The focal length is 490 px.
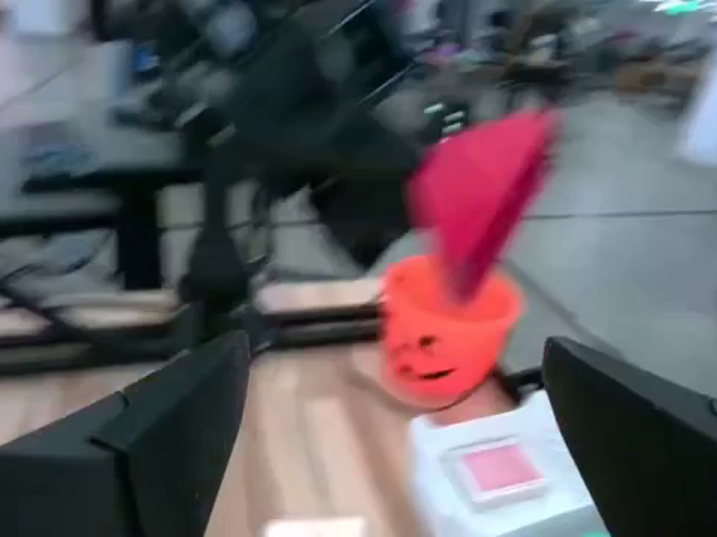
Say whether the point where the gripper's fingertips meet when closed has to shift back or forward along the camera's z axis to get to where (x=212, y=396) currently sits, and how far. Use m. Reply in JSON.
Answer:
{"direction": "back", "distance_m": 0.025}

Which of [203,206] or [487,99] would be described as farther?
[487,99]

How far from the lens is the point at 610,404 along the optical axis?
8.3 centimetres

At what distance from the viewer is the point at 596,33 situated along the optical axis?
5.11 meters

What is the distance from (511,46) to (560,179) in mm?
1306

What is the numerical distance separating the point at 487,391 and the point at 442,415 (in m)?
0.09

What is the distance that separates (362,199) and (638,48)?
242.94 inches

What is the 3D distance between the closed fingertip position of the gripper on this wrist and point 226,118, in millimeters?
123

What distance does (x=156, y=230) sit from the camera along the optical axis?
0.97m

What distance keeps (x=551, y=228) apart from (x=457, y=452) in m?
3.27

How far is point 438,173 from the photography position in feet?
0.56

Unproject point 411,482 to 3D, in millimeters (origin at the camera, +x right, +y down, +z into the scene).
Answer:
(57, 230, 518)

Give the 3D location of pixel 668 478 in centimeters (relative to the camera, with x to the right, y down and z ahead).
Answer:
(4.5, 3.1, 7.1)

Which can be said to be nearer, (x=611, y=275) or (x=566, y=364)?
(x=566, y=364)

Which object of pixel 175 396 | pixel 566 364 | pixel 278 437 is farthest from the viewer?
pixel 278 437

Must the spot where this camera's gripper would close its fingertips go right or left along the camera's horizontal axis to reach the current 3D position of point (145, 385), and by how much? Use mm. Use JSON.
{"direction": "left", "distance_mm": 43}

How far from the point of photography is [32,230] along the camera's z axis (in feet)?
2.81

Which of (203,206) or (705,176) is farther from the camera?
(705,176)

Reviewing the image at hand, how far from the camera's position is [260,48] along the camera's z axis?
195 mm

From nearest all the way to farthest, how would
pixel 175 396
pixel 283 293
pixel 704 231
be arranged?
pixel 175 396 < pixel 283 293 < pixel 704 231

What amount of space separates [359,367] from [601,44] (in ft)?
18.86

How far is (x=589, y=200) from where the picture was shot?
3.92m

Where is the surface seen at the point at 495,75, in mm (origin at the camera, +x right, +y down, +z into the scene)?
(1429, -2020, 5084)

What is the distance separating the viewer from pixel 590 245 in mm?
3304

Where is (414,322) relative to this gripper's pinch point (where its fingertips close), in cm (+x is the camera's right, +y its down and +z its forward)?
(5.9, 4.7, 48.3)

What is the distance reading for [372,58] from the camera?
9.90 inches

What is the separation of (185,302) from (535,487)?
0.53 m
